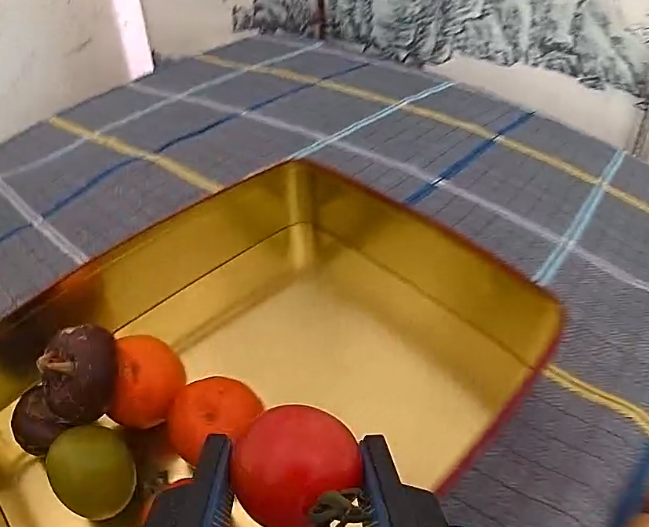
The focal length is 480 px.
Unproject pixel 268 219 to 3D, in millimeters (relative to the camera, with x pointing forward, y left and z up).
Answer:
(285, 33, 27)

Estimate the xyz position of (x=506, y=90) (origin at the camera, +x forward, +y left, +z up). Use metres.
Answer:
(0.593, -0.246, 0.239)

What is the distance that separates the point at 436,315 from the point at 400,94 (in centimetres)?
31.4

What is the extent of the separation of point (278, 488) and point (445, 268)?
168mm

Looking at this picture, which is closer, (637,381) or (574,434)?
(574,434)

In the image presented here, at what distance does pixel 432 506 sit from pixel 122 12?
119.3 cm

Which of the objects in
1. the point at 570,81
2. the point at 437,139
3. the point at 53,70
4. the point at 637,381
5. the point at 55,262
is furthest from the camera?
the point at 53,70

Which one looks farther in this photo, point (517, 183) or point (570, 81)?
point (570, 81)

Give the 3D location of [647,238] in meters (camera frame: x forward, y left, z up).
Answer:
(0.309, -0.246, 0.027)

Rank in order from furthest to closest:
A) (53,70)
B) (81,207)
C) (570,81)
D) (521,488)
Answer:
(53,70) > (570,81) > (81,207) > (521,488)

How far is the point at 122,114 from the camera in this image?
1.551ft

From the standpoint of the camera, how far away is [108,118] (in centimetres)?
46.6

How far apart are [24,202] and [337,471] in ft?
1.223

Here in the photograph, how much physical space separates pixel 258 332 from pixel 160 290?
0.198 ft

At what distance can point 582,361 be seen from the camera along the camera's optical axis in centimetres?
22.5

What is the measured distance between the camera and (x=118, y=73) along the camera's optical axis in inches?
40.66

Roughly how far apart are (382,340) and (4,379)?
191 mm

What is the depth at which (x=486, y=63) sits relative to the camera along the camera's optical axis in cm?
58.9

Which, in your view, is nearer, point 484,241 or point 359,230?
point 359,230

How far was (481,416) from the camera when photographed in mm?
202

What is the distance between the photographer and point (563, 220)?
31.9 cm

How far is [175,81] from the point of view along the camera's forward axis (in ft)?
1.759

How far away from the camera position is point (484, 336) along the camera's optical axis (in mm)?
235
